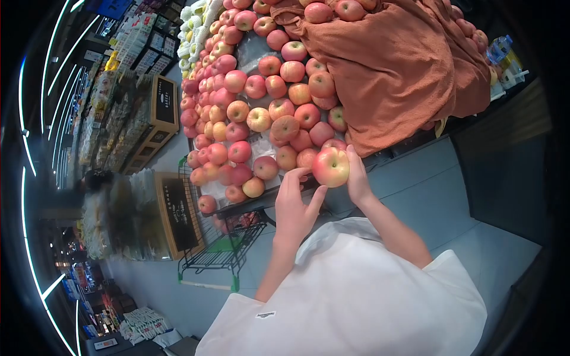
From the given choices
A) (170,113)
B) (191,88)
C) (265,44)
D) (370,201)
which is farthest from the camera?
(170,113)

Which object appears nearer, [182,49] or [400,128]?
[400,128]

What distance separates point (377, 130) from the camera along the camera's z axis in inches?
16.76

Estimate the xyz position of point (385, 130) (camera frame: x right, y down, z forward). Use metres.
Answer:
(0.284, -0.124, 0.416)

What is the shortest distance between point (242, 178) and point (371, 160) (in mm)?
441

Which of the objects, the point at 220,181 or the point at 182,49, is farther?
the point at 182,49

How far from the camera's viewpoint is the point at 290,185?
0.339 meters

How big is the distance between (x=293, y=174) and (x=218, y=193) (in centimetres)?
46.9

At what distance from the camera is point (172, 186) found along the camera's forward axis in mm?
1691

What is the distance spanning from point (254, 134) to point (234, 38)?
374mm

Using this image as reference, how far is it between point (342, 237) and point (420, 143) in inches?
17.96

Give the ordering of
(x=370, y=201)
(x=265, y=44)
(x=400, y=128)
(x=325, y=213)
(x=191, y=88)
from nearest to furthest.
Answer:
1. (x=370, y=201)
2. (x=400, y=128)
3. (x=265, y=44)
4. (x=191, y=88)
5. (x=325, y=213)

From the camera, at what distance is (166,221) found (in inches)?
58.96

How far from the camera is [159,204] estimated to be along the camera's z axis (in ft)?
4.943

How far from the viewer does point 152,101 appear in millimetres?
1714

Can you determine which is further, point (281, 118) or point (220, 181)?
point (220, 181)

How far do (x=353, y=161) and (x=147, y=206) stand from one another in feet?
6.032

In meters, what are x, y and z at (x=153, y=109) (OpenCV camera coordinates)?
(-1.520, -0.813, 1.709)

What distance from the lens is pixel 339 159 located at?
0.328 meters

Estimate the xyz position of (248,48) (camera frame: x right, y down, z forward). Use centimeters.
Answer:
(-10.6, -45.4, 52.1)

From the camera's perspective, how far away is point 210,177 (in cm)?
65.9

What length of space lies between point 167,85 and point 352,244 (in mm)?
2756

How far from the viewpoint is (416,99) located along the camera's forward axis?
330mm
